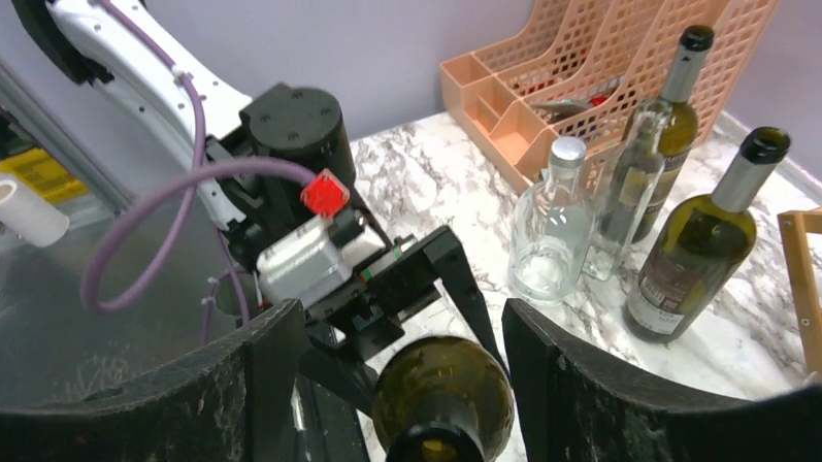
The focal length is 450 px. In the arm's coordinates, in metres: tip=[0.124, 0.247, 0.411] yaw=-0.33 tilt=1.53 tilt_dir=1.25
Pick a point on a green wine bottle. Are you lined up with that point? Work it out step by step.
Green wine bottle: pixel (696, 40)
Spot straight below the gripper: below the picture
Error right in the picture ≈ 0.252 m
Error up in the picture ≈ 0.328 m
Picture right, in the arm's axes = (cos(yaw), sin(yaw)) = (cos(-0.33), sin(-0.33)) = (0.946, -0.324)
Picture up, in the arm's axes = (-sin(yaw), cos(yaw)) = (0.324, 0.946)
Move = error right × picture right + error up × picture up = 0.252 × (0.946, -0.324) + 0.328 × (0.324, 0.946) = (0.345, 0.229) m
Target = tip + move = (0.124, 0.247) + (0.345, 0.229) = (0.469, 0.476) m
Length of the move = √(0.345² + 0.229²) = 0.414 m
Lined up (within 0.02 m)? 0.414 ≥ 0.02, so no
